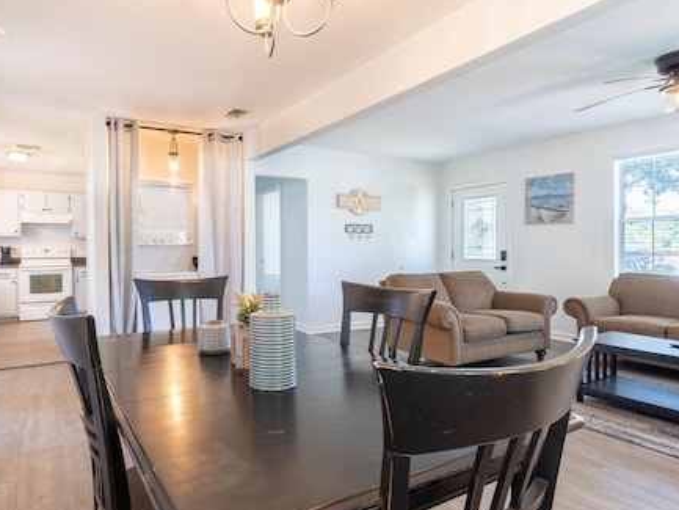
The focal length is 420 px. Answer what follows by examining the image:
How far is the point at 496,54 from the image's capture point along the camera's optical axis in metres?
2.39

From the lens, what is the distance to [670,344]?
3687 millimetres

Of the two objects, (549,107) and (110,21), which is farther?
(549,107)

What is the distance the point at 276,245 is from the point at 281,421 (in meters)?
6.35

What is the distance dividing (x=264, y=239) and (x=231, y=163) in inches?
112

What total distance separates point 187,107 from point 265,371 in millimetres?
3394

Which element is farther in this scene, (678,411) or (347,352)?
(678,411)

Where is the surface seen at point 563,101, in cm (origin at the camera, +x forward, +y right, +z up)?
(443, 210, 148)

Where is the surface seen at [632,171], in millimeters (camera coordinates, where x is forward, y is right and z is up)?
(5480, 3339, 971)

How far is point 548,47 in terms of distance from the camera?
10.4 feet

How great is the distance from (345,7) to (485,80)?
173 centimetres

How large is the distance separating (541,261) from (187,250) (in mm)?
4671

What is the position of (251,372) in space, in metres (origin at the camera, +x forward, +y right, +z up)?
(1.31, -0.28, -0.37)

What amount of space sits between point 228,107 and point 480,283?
3340 mm

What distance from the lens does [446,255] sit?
729cm

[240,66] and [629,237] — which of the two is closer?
[240,66]

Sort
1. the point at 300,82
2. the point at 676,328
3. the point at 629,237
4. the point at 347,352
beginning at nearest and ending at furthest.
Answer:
1. the point at 347,352
2. the point at 300,82
3. the point at 676,328
4. the point at 629,237

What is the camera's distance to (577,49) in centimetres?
321

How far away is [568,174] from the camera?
19.3 feet

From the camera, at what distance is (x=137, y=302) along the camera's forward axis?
4.06 meters

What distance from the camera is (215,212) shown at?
4.57 m

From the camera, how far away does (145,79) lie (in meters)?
3.18

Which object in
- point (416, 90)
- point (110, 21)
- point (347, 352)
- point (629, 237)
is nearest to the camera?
point (347, 352)
